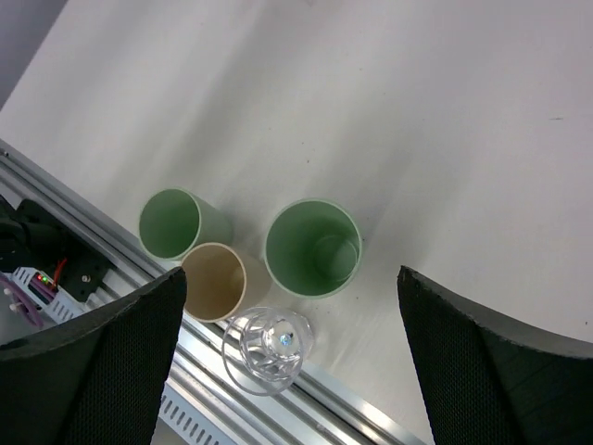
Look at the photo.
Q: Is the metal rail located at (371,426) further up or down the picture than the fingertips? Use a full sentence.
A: The metal rail located at (371,426) is further down in the picture.
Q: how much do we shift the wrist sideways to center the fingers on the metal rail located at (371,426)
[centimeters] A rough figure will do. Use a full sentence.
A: The sideways correction needed to align the end effector with the metal rail located at (371,426) is 9 centimeters right.
